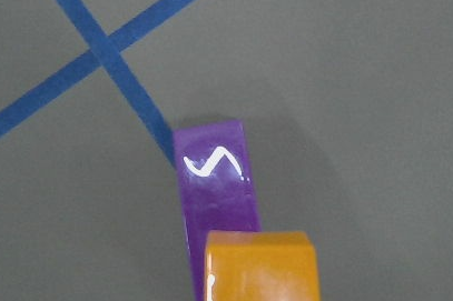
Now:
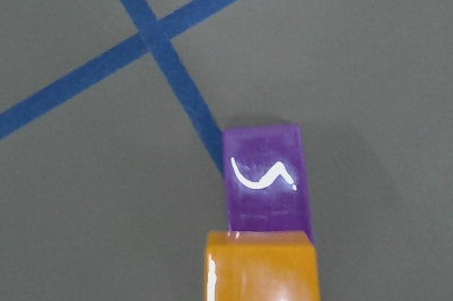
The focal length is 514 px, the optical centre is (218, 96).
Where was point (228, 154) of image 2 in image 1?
[180, 153]
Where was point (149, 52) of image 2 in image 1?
[102, 66]
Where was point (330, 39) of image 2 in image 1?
[264, 40]
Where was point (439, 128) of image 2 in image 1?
[369, 112]
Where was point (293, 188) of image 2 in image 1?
[241, 179]
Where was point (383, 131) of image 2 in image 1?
[319, 120]
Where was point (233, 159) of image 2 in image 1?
[185, 157]
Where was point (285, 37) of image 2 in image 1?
[224, 42]
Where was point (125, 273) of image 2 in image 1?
[96, 272]
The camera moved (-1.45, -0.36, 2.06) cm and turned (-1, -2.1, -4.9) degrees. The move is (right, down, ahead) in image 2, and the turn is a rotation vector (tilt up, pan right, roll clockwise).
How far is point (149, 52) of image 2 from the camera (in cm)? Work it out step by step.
In image 1: (102, 66)
Lens distortion: small
With the camera's turn undone = (102, 66) rotated by (1, 2.1, 4.9) degrees = (125, 48)
Disparity in x = 125 - 149 = -24 px
Pixels from centre = 125 - 218 = -93 px
Depth = (focal length × move right - pixels from centre × move ahead) / disparity = (514 × (-1.45) - (-93) × 2.06) / (-24) = (-745.3 - (-191.58)) / (-24) = -553.72 / (-24) = 23.1 cm
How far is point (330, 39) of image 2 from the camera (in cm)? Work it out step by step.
In image 1: (264, 40)
Lens distortion: small
With the camera's turn undone = (264, 40) rotated by (1, 2.1, 4.9) degrees = (288, 36)
Disparity in x = 288 - 330 = -42 px
Pixels from centre = 288 - 218 = 70 px
Depth = (focal length × move right - pixels from centre × move ahead) / disparity = (514 × (-1.45) - 70 × 2.06) / (-42) = (-745.3 - 144.2) / (-42) = -889.5 / (-42) = 21.2 cm
